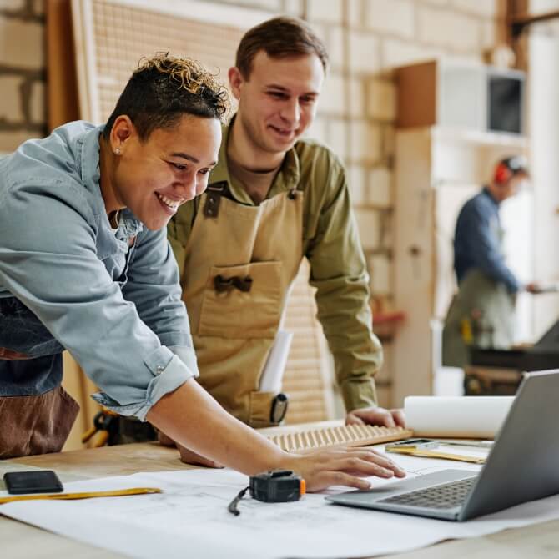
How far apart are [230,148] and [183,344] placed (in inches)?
23.5

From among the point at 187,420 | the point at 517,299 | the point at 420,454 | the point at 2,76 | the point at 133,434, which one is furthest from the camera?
the point at 517,299

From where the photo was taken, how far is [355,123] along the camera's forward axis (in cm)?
462

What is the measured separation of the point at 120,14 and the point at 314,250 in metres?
1.71

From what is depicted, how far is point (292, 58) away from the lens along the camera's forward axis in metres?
1.92

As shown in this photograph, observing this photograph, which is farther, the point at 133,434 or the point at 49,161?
the point at 133,434

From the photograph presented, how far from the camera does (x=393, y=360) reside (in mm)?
4809

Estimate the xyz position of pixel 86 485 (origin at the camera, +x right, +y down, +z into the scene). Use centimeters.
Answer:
(-26, 28, 123)

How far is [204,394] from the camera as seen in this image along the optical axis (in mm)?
1245

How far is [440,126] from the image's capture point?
478 cm

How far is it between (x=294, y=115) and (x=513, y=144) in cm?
359

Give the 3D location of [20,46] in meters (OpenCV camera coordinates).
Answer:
(-0.94, -0.84, 3.32)

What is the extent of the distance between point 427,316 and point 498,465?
3693 mm

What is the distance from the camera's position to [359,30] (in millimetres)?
4617

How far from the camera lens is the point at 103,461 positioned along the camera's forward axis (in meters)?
1.46

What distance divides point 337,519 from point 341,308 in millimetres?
1081

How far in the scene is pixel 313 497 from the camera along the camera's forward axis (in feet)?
3.89

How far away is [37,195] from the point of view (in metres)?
1.24

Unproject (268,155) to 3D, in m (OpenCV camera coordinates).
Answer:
(-0.02, -0.27, 2.00)

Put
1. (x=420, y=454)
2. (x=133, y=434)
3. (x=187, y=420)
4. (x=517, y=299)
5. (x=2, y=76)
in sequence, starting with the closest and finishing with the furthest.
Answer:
1. (x=187, y=420)
2. (x=420, y=454)
3. (x=133, y=434)
4. (x=2, y=76)
5. (x=517, y=299)

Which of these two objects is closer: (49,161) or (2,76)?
(49,161)

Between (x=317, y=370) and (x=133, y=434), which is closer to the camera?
(x=133, y=434)

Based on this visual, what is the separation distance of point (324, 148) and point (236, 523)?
126 centimetres
